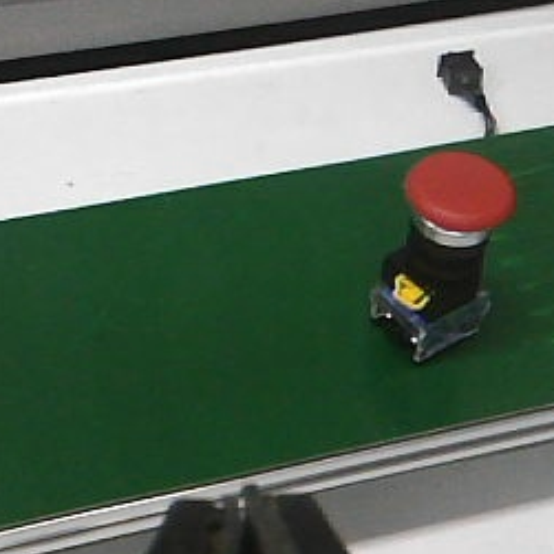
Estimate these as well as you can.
Not the length, the width: how wide is the red button at (457, 190) (mm)? Roughly is fine. -> roughly 36 millimeters
Give me the direct distance from the red button at (457, 190) to the small black connector at (462, 71). In mm, please. Roughly is fine. -> Straight line: 279 millimeters.
